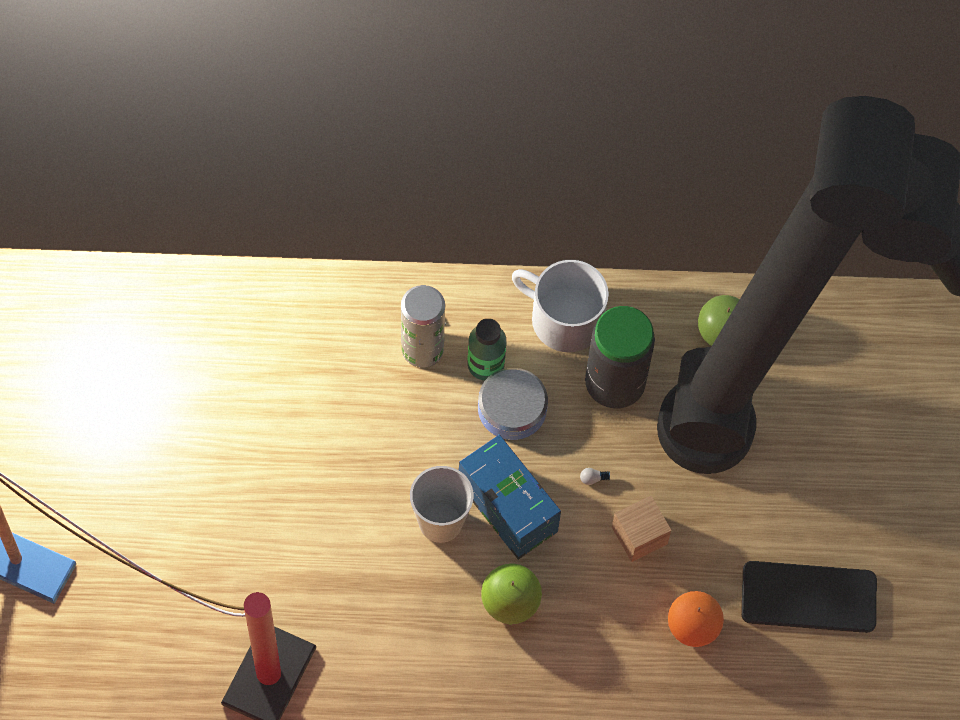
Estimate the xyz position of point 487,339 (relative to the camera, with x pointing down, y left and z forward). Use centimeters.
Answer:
(-2.5, -0.9, 306.0)

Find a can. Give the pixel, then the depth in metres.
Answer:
(422, 326), 3.037 metres

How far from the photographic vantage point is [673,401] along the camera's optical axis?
3.105 meters

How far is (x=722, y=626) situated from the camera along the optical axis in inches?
117.70

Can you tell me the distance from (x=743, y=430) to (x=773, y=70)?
0.546 m

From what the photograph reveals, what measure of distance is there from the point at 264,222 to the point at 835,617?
1.138 m

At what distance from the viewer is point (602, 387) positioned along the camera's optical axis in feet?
10.126

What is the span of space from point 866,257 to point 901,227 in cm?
125.5

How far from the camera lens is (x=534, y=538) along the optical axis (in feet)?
9.920

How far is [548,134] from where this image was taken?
3465 millimetres

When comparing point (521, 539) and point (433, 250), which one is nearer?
point (521, 539)

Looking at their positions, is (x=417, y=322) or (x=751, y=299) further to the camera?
(x=417, y=322)

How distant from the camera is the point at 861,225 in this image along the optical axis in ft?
8.144

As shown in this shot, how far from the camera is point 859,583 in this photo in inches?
119.85

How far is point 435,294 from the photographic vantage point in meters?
3.046

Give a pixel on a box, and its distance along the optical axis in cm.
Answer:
(510, 497), 300.8 cm

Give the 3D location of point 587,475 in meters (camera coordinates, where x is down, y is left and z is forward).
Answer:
(0.140, -0.130, 3.079)

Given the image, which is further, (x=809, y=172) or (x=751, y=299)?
(x=809, y=172)

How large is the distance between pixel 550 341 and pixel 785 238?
591 mm
